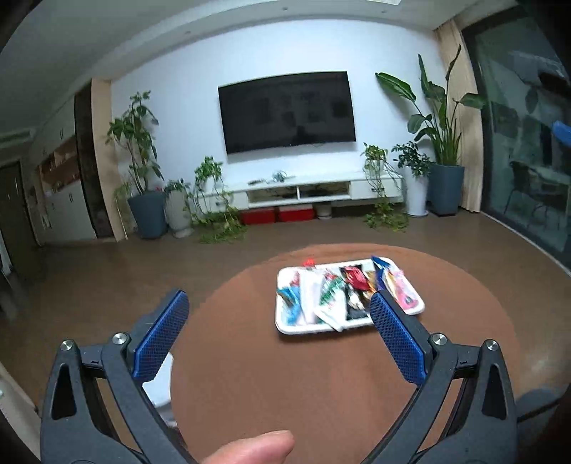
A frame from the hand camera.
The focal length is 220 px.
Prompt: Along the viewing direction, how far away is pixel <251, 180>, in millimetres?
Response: 2483 mm

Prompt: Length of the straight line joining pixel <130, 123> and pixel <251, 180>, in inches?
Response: 68.8 in

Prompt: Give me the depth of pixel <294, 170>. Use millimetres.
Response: 2419 mm

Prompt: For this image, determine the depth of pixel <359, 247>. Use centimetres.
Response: 66.4 cm

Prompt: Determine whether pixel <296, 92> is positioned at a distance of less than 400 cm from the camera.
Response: yes

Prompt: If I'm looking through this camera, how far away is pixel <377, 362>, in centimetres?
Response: 28.2 cm

